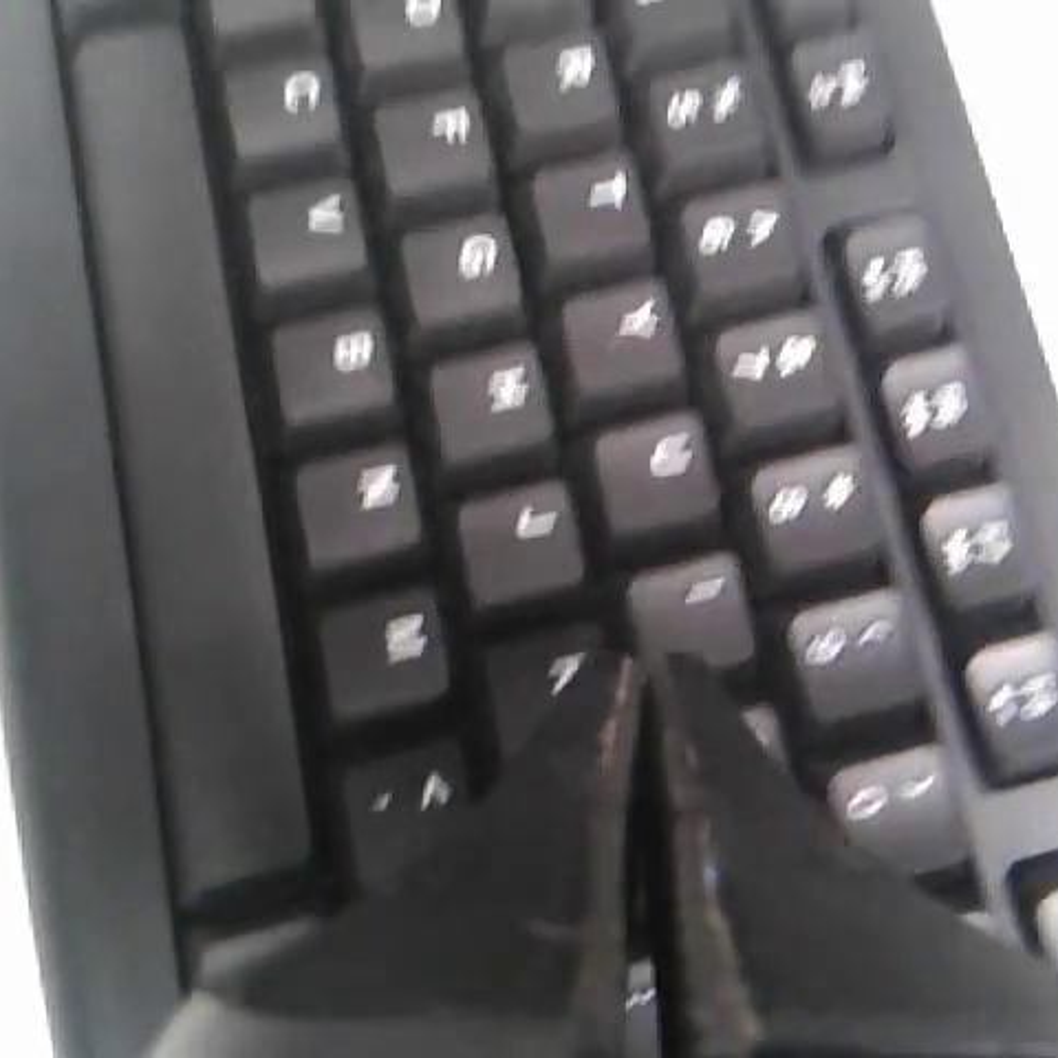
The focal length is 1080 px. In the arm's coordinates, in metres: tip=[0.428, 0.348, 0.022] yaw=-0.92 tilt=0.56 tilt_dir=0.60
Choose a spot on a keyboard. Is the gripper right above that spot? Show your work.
Keyboard: pixel (481, 397)
Where the gripper would land: (636, 781)
Error right in the picture ≈ -0.022 m
Error up in the picture ≈ 0.049 m
Picture right, in the arm's axes = (cos(yaw), sin(yaw)) = (cos(-0.92), sin(-0.92)) = (0.606, -0.796)
Picture up, in the arm's axes = (-sin(yaw), cos(yaw)) = (0.796, 0.606)
Move = error right × picture right + error up × picture up = -0.022 × (0.606, -0.796) + 0.049 × (0.796, 0.606) = (0.026, 0.047) m
New position = tip + move = (0.428, 0.348) + (0.026, 0.047) = (0.454, 0.395) m
Distance to move = √(0.026² + 0.047²) = 0.054 m
Lined up (within 0.02 m)? 0.054 ≥ 0.02, so no
